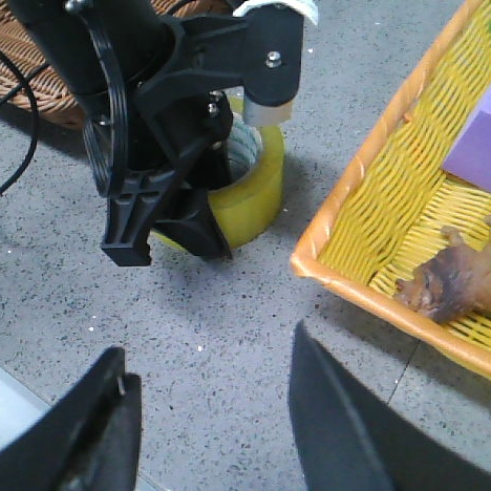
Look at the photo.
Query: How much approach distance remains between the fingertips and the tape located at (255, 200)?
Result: 0.22 meters or so.
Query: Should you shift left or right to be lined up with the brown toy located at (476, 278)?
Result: Right, as far as I can tell.
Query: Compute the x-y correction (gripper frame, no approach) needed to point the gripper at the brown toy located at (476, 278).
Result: It's 0.15 meters right and 0.05 meters down.
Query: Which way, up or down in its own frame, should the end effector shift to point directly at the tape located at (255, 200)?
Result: It's down.
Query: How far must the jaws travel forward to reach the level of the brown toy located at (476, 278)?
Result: 0.16 meters or so.
